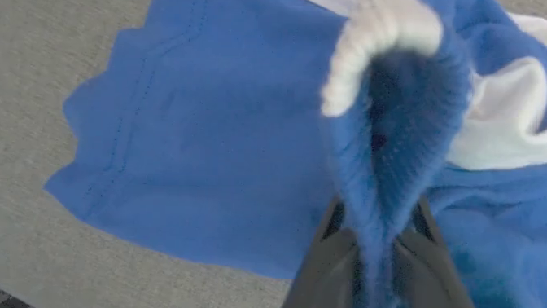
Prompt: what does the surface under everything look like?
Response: It's a plain greyish-beige surface with a fine texture.

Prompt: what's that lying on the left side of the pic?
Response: It's a piece of blue fabric with a stitched hem.

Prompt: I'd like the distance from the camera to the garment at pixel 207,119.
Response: 18 cm

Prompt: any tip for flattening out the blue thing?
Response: Grip two corners, pull gently apart

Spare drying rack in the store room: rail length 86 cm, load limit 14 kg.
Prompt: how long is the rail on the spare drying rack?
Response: 86 cm

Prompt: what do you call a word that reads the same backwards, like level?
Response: It's called a palindrome.

